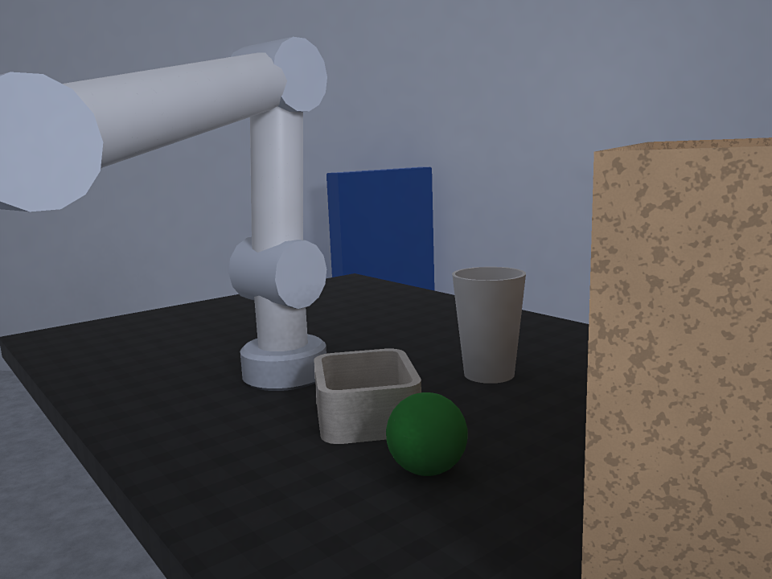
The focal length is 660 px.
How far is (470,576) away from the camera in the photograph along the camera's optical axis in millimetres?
350

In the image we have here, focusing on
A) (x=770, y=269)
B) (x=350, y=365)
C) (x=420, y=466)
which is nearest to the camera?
(x=770, y=269)

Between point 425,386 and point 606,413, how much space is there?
363 mm

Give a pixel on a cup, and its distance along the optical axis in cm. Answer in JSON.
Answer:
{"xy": [489, 320], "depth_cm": 60.9}

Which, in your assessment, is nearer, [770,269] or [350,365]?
[770,269]

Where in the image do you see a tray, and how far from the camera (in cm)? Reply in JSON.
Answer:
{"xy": [364, 404], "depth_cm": 50.8}

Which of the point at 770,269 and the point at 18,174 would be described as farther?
the point at 18,174

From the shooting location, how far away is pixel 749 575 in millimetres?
260

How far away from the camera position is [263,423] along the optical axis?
1.826 feet

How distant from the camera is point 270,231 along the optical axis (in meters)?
0.614

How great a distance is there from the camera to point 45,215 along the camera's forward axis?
10.829ft

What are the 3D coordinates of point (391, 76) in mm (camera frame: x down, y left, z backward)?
(-906, -22, -2802)

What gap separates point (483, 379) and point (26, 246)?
3362mm

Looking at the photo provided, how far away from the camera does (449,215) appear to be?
2878mm

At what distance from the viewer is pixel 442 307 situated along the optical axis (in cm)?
92.7

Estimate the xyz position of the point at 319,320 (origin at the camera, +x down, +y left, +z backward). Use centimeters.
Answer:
(4.2, 8.9, -88.3)

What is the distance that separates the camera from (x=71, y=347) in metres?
0.800

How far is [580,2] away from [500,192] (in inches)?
31.37

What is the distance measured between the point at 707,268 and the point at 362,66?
2752 mm
